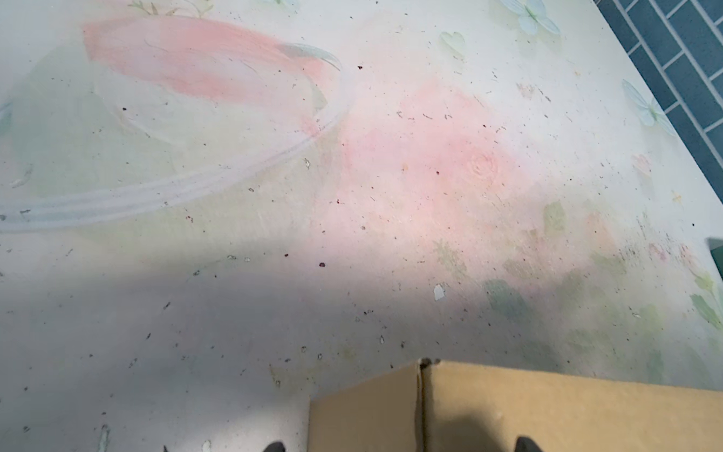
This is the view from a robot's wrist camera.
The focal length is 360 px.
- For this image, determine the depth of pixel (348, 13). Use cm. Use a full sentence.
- Relative to the camera, pixel (348, 13) sits at a depth of 38.2 cm.
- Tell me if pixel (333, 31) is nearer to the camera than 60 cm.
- Yes
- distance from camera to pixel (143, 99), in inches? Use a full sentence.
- Measured from the camera, pixel (143, 99) is 10.6 in away.
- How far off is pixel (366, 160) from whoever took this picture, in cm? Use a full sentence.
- The range from the camera to pixel (366, 160) is 31.0 cm.
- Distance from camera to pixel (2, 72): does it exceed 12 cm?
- Yes
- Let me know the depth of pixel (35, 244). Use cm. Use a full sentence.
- The z-distance from the camera to pixel (35, 244) is 21.3 cm.
